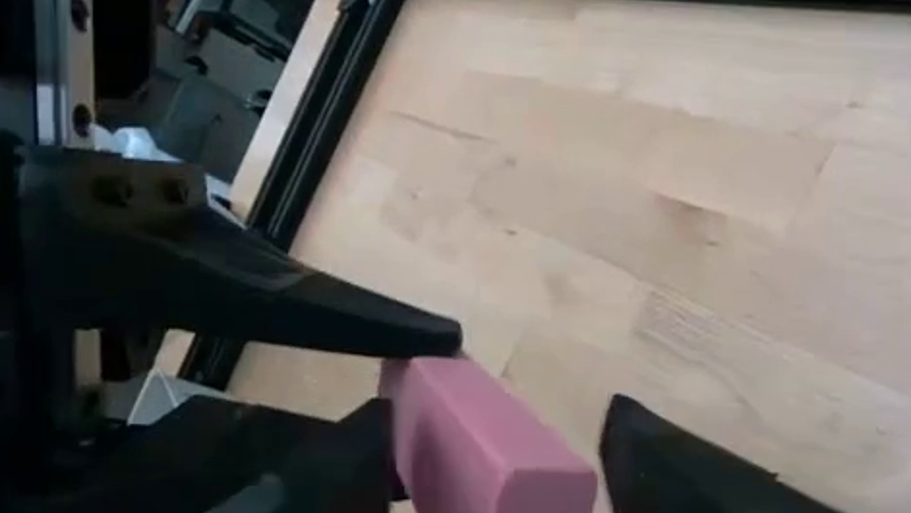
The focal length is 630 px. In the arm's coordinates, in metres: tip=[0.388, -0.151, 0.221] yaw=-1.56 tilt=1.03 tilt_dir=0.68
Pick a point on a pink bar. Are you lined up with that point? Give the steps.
Pink bar: pixel (501, 484)
Spot straight below the gripper: (507, 415)
Offset right in the picture: about 0.015 m
Offset up in the picture: about -0.014 m
Picture right, in the arm's axes = (cos(yaw), sin(yaw)) = (cos(-1.56), sin(-1.56)) = (0.011, -1.000)
Picture up, in the arm's axes = (-sin(yaw), cos(yaw)) = (1.000, 0.011)
Move = offset right * picture right + offset up * picture up = 0.015 * (0.011, -1.000) + (-0.014) * (1.000, 0.011) = (-0.014, -0.015) m
Goal = tip + move = (0.388, -0.151) + (-0.014, -0.015) = (0.374, -0.166) m
Length of the move = sqrt((-0.014)^2 + (-0.015)^2) = 0.021 m
Lined up (within 0.02 m)? 0.021 >= 0.02, so no
